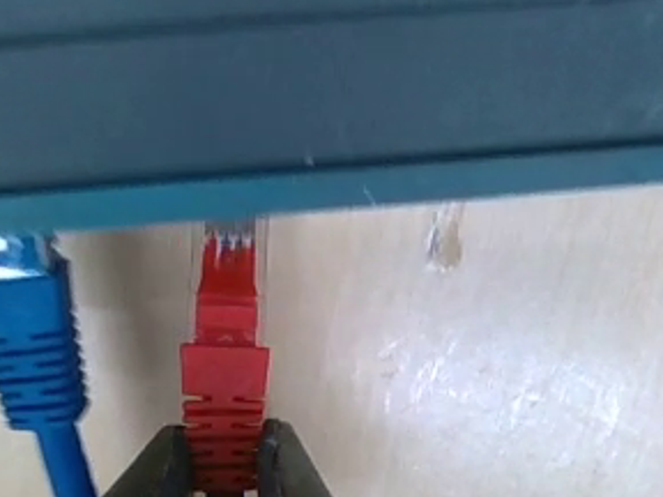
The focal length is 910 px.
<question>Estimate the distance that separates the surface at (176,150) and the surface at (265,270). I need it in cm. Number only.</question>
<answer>5.1</answer>
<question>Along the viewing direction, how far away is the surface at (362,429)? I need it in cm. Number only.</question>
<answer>16.0</answer>
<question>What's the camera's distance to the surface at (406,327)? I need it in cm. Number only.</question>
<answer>15.6</answer>
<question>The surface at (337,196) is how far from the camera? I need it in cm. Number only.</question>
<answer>10.5</answer>
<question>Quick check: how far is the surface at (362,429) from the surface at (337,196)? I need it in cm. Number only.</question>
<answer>6.6</answer>
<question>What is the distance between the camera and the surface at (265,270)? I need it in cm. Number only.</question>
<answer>15.1</answer>
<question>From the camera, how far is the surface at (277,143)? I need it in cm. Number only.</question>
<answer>10.3</answer>
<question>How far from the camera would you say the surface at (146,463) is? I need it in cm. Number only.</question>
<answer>11.9</answer>
